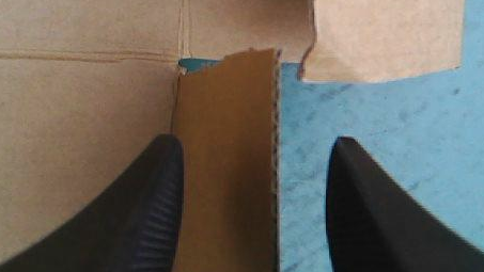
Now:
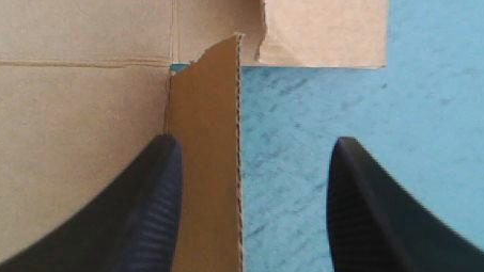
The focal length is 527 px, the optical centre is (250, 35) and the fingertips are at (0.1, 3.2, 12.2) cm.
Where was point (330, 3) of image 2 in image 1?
out of view
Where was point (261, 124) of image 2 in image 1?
[295, 136]
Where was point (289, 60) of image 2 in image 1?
[345, 76]
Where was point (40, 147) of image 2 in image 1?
[9, 165]
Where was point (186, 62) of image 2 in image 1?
[200, 59]
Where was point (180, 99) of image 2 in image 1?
[192, 109]
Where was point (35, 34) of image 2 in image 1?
[4, 17]
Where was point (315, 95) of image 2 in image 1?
[366, 101]
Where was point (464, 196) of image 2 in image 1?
out of view
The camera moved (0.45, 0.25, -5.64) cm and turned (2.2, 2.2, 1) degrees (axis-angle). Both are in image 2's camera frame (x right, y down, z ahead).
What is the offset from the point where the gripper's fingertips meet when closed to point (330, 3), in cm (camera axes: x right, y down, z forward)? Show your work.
Match in image 1: out of view, so can't triangulate
Depth by eye: about 20.7 cm
Right of the camera = (x - centre x) * depth / focal length = (330 - 250) * 20.7 / 527 = 3.1 cm
Down from the camera = (y - centre y) * depth / focal length = (3 - 35) * 20.7 / 527 = -1.3 cm
Offset = (right, down, depth) - fingertips = (3.1, -1.3, 20.7) - (0.1, 3.2, 12.2) = (3.0, -4.5, 8.5) cm
Between the fingers? no
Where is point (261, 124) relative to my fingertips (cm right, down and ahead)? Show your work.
Match in image 1: (295, 136)
Lens distortion: small
Corrected for the turn = (295, 136) rotated by (-2.2, -2.2, -1) degrees = (277, 156)
Parallax in y = 156 - 124 = 32 px
Pixels from centre = 156 - 35 = 121 px
Depth = (focal length * move down - pixels from centre * move ahead) / parallax = (527 * 0.25 - 121 * (-5.64)) / 32 = (131.75 - (-682.44)) / 32 = 814.19 / 32 = 25.4 cm
Right of the camera = (x - centre x) * depth / focal length = (261 - 250) * 25.4 / 527 = 0.5 cm
Down from the camera = (y - centre y) * depth / focal length = (124 - 35) * 25.4 / 527 = 4.3 cm
Offset = (right, down, depth) - fingertips = (0.5, 4.3, 25.4) - (0.1, 3.2, 12.2) = (0.4, 1.1, 13.2) cm
Between the fingers? no
